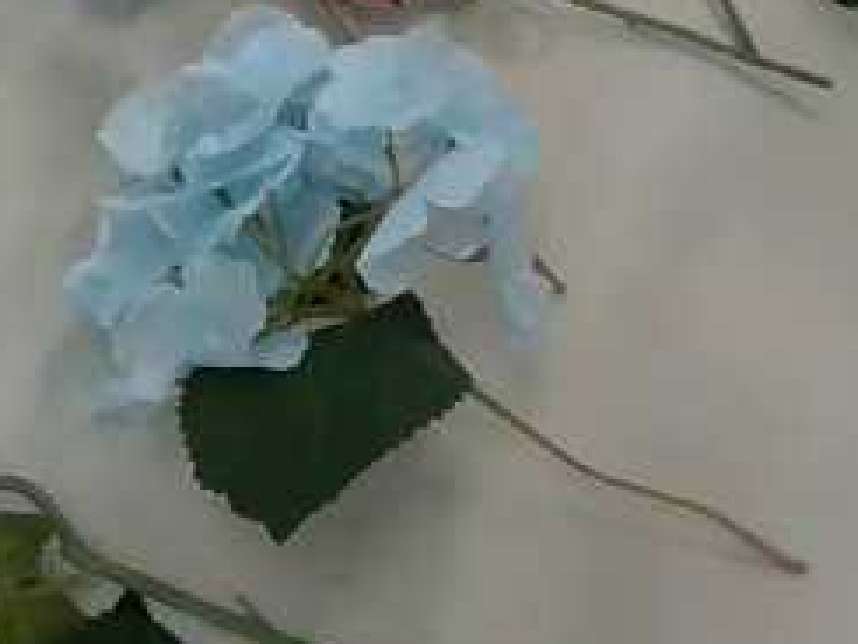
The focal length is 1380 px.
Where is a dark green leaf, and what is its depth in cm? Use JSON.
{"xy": [348, 404], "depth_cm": 37.7}
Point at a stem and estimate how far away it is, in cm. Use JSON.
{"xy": [50, 512], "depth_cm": 38.4}
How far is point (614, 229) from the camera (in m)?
0.586
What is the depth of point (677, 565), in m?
0.514
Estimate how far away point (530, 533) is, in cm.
48.9
